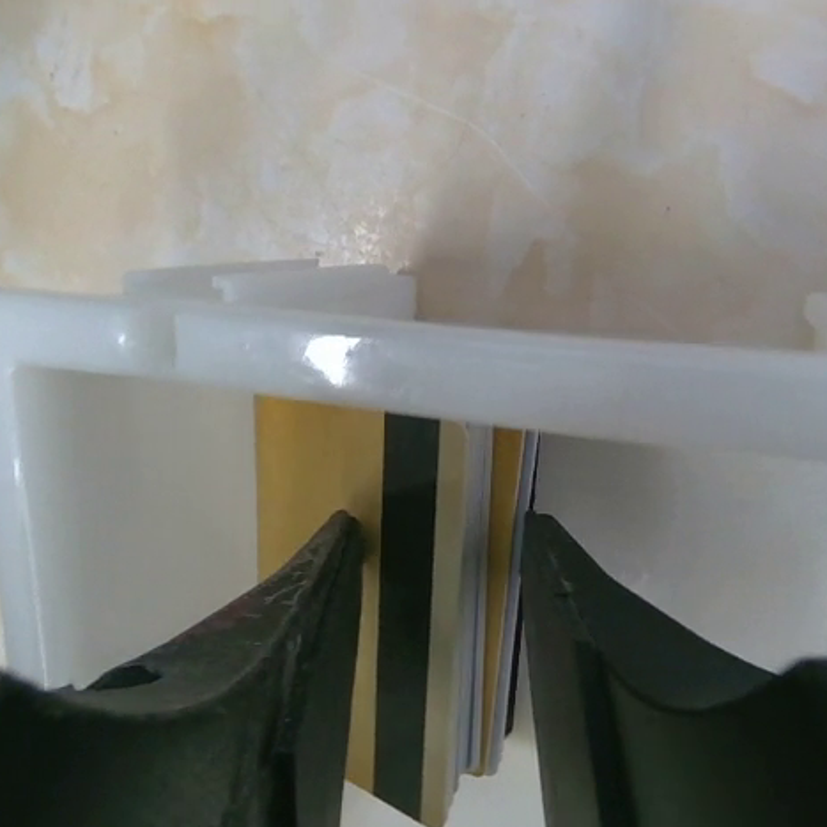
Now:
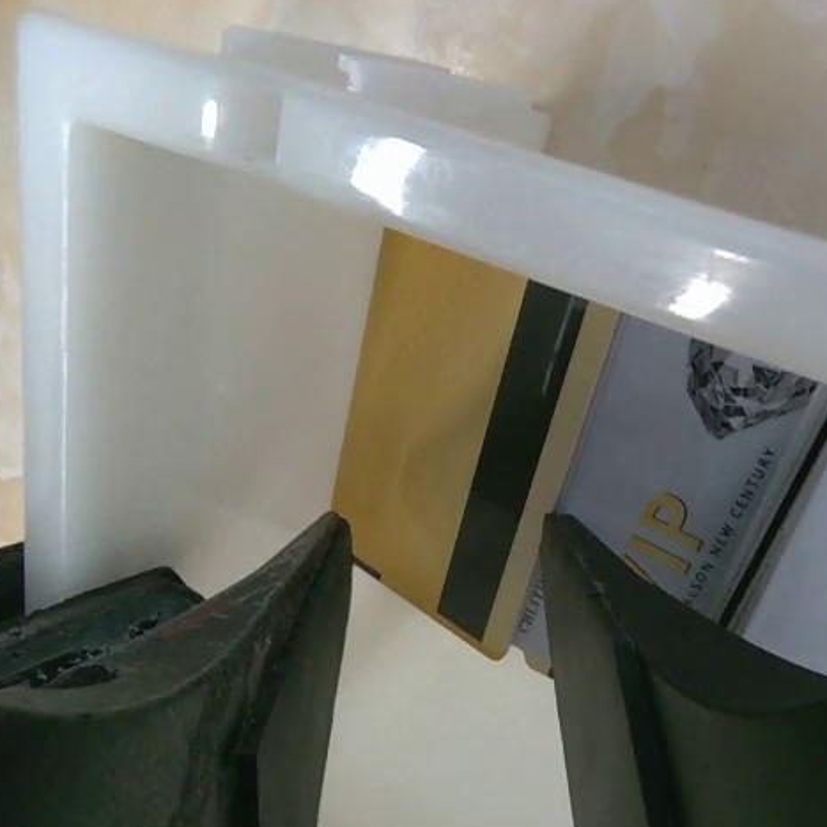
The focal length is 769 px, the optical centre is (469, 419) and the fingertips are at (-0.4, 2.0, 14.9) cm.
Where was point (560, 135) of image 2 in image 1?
[460, 289]
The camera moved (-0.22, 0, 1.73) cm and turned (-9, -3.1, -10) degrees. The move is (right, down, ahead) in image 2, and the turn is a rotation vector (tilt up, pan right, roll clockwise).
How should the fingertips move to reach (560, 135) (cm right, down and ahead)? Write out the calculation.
In image 1: (460, 289)
Lens distortion: small
Corrected for the turn = (460, 289) rotated by (9, 3.1, 10) degrees = (536, 165)
Disparity in y = 165 - 135 = 30 px
Pixels from centre = 165 - 419 = -254 px
Depth = (focal length * move down - pixels from centre * move ahead) / disparity = (769 * 0 - (-254) * 1.73) / 30 = (0 - (-439.42)) / 30 = 439.42 / 30 = 14.6 cm
Right of the camera = (x - centre x) * depth / focal length = (560 - 469) * 14.6 / 769 = 1.7 cm
Down from the camera = (y - centre y) * depth / focal length = (135 - 419) * 14.6 / 769 = -5.4 cm
Offset = (right, down, depth) - fingertips = (1.7, -5.4, 14.6) - (-0.4, 2.0, 14.9) = (2.1, -7.4, -0.3) cm
Between the fingers? no
